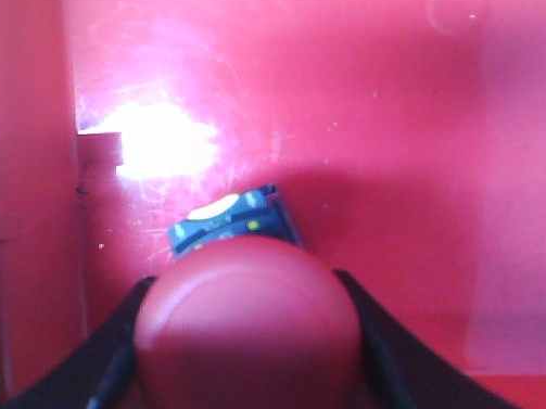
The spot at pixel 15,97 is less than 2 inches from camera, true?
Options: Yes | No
No
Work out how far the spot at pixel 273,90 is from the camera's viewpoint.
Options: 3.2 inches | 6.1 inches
6.1 inches
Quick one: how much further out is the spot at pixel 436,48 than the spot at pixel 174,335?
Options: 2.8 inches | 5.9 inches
2.8 inches
